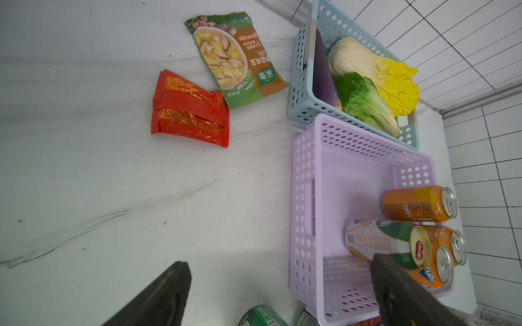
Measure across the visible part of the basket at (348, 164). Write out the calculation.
True span ≈ 27.1 cm
Opposite edges: (305, 304), (376, 134)
Apparent span = √((376 − 305)² + (304 − 134)²) = 184 px
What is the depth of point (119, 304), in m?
0.190
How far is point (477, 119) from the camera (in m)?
0.622
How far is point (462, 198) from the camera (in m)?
0.629
